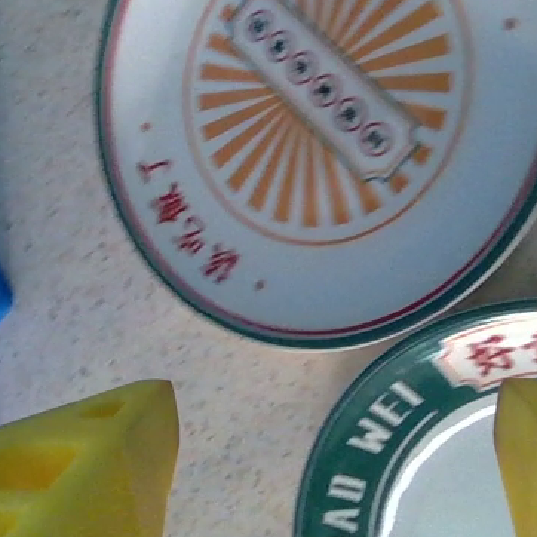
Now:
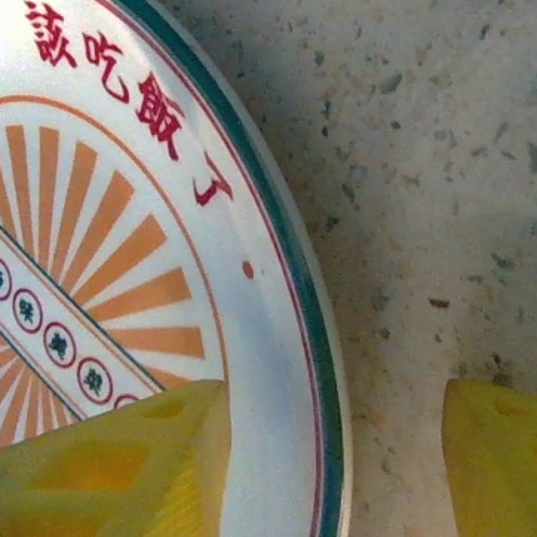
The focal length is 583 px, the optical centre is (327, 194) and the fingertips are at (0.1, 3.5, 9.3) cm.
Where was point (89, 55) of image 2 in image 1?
out of view
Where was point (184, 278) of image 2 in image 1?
[447, 40]
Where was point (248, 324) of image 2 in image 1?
[498, 64]
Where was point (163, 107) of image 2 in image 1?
out of view
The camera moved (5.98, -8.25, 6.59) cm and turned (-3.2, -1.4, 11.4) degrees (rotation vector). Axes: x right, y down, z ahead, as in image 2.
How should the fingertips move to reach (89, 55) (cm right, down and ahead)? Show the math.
Same point in image 1: out of view, so can't triangulate
Depth by eye ≈ 11.0 cm
Right of the camera = (x - centre x) × depth / focal length = (89 - 327) × 11.0 / 583 = -4.5 cm
Down from the camera = (y - centre y) × depth / focal length = (55 - 194) × 11.0 / 583 = -2.6 cm
Offset = (right, down, depth) - fingertips = (-4.5, -2.6, 11.0) - (0.1, 3.5, 9.3) = (-4.6, -6.1, 1.7) cm
Would the fingertips close on that exact spot? no
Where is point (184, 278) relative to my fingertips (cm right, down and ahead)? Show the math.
Same point in image 1: (447, 40)
Lens distortion: small
With the camera's turn undone = (447, 40) rotated by (3.2, 1.4, -11.4) degrees = (427, -19)
Shift in y = -19 - 278 = -297 px
Pixels from centre = -19 - 194 = -213 px
Depth = (focal length × move down - pixels from centre × move ahead) / shift = (583 × (-8.25) - (-213) × 6.59) / (-297) = (-4809.75 - (-1403.67)) / (-297) = -3406.08 / (-297) = 11.5 cm
Right of the camera = (x - centre x) × depth / focal length = (184 - 327) × 11.5 / 583 = -2.8 cm
Down from the camera = (y - centre y) × depth / focal length = (278 - 194) × 11.5 / 583 = 1.7 cm
Offset = (right, down, depth) - fingertips = (-2.8, 1.7, 11.5) - (0.1, 3.5, 9.3) = (-2.9, -1.8, 2.2) cm
Would the fingertips close on that exact spot? no
